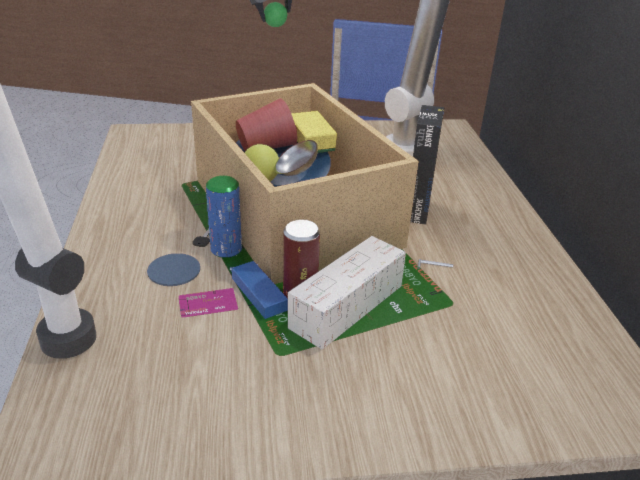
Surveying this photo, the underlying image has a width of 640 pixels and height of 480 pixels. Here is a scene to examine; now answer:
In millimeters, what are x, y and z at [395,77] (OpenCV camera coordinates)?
(304, -654, 2540)

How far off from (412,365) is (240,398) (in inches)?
9.47

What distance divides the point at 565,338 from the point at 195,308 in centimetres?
55.4

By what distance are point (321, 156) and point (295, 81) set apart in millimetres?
2579

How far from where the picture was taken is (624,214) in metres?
1.03

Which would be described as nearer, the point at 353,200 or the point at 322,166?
the point at 353,200

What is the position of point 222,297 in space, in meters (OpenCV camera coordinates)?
(-0.152, 0.089, 0.981)

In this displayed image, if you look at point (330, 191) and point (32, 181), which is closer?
point (32, 181)

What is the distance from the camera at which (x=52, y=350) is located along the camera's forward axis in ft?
2.79

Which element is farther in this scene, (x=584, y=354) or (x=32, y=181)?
(x=584, y=354)

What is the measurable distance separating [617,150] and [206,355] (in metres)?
0.74

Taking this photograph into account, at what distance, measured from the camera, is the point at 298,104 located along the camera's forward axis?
129.1 cm

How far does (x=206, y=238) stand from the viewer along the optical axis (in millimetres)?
1110

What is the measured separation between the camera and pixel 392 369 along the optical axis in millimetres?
867

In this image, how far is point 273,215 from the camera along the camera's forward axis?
941 millimetres

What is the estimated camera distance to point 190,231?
1.13 metres

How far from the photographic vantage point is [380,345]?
90.6 centimetres
